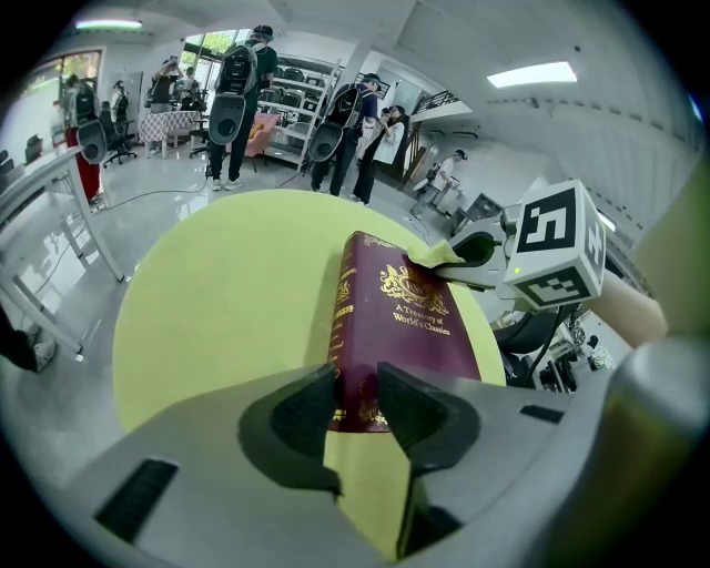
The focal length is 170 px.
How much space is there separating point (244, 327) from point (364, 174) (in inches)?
105.22

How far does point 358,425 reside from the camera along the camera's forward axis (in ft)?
0.28

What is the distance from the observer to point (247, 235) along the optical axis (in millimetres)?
188

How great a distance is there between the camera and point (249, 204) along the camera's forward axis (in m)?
0.23

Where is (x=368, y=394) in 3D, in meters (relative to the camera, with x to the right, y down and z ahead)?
(0.009, 0.074, 0.098)

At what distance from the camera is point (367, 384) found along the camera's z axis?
0.331 ft

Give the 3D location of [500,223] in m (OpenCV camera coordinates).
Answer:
(0.168, -0.069, 0.150)

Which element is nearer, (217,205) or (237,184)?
(217,205)

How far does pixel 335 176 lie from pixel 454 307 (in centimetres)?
215.8

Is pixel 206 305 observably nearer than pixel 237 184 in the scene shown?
Yes

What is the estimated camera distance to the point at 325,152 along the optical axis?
153.6cm

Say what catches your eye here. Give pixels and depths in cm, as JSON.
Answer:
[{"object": "round yellow-green table", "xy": [222, 301], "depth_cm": 12.7}, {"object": "book", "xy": [405, 322], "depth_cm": 13.1}]

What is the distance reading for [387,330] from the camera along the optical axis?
123mm

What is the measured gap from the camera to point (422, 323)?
0.14 m

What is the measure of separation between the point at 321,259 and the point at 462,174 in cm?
536.7

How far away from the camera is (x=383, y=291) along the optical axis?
5.58 inches

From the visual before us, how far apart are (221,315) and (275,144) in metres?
3.92
